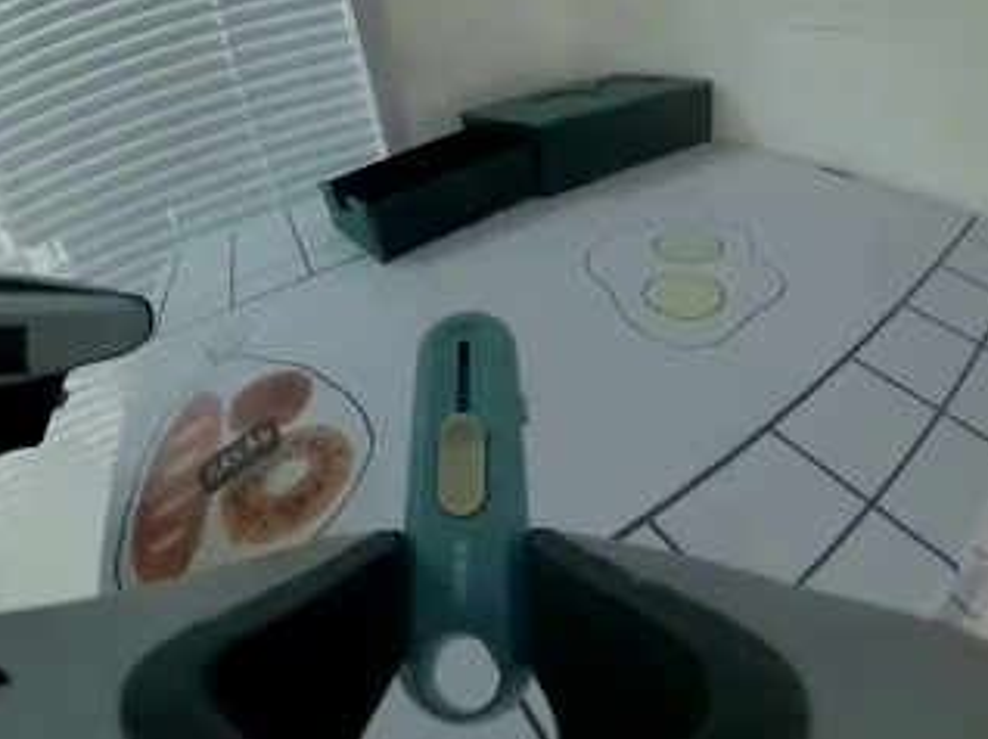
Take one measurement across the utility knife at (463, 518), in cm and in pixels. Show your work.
Actual size ≈ 2.7 cm
Edge pixels: (405, 518), (526, 518)
Apparent size = 526 - 405 = 121 px
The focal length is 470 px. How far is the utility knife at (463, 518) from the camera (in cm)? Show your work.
Distance from the camera = focal length * actual size / apparent size = 470 * 2.7 / 121 = 10.5 cm
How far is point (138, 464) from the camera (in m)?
0.218
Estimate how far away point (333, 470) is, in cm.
19.7
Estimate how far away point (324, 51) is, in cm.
51.6
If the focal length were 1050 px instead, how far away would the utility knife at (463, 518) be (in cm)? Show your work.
Distance from the camera = focal length * actual size / apparent size = 1050 * 2.7 / 121 = 23.4 cm
